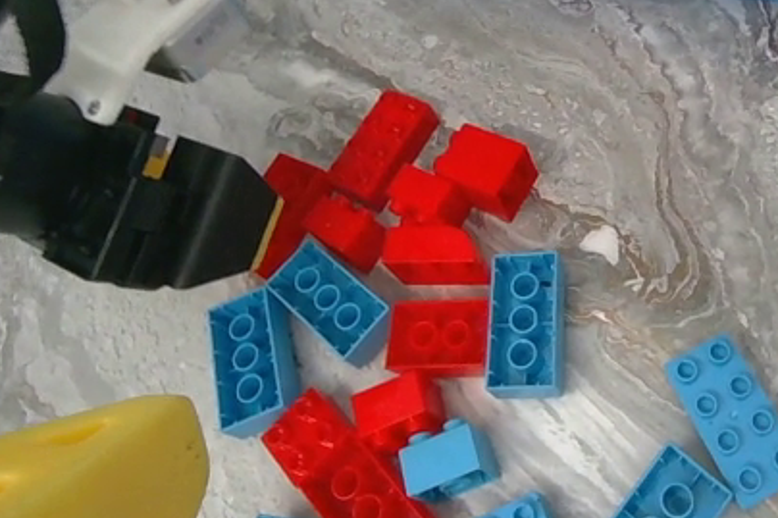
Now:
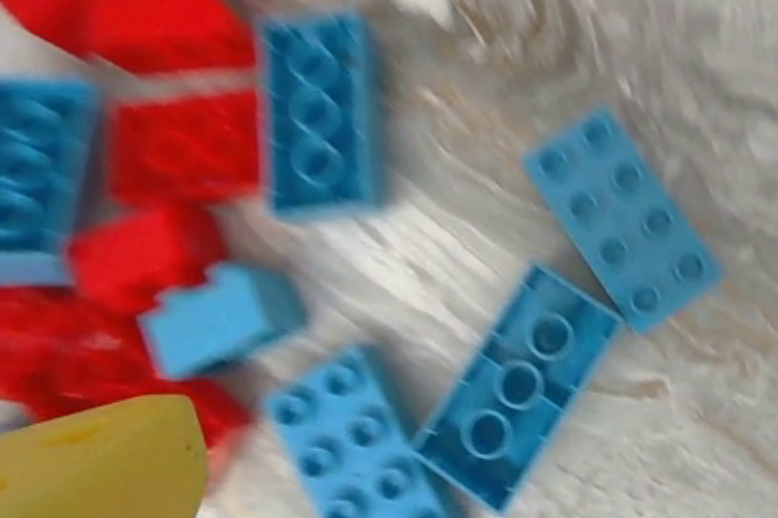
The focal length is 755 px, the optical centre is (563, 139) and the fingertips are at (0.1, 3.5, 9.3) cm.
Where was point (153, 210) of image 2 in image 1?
[410, 377]
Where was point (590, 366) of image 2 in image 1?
out of view
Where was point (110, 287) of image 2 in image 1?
[378, 429]
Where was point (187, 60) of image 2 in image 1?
[441, 277]
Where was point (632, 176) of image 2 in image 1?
[744, 385]
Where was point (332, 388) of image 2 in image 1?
out of view
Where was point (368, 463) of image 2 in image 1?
out of view
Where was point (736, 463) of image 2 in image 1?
out of view
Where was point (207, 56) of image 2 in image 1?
[454, 275]
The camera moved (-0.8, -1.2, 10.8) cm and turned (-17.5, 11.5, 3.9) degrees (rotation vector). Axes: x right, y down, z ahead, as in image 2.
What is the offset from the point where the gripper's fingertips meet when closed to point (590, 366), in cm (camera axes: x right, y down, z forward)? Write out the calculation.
Match in image 1: out of view, so can't triangulate
Estimated depth ≈ 21.2 cm
Right of the camera = (x − centre x) × depth / focal length = (590 − 563) × 21.2 / 755 = 0.8 cm
Down from the camera = (y − centre y) × depth / focal length = (366 − 139) × 21.2 / 755 = 6.4 cm
Offset = (right, down, depth) − fingertips = (0.8, 6.4, 21.2) − (0.1, 3.5, 9.3) = (0.7, 2.9, 11.9) cm
Would closing now pinch that exact spot? no
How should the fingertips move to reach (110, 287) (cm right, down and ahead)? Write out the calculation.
Match in image 1: (378, 429)
Lens distortion: small
Corrected for the turn = (378, 429) rotated by (17.5, -11.5, -3.9) degrees = (239, 212)
Shift in x = 239 − 110 = 129 px
Pixels from centre = 239 − 563 = -324 px
Depth = (focal length × move right − pixels from centre × move ahead) / shift = (755 × (-0.8) − (-324) × 10.8) / 129 = (-604 − (-3499.2)) / 129 = 2895.2 / 129 = 22.4 cm
Right of the camera = (x − centre x) × depth / focal length = (110 − 563) × 22.4 / 755 = -13.4 cm
Down from the camera = (y − centre y) × depth / focal length = (287 − 139) × 22.4 / 755 = 4.4 cm
Offset = (right, down, depth) − fingertips = (-13.4, 4.4, 22.4) − (0.1, 3.5, 9.3) = (-13.5, 0.9, 13.1) cm
Would closing now pinch that exact spot? no
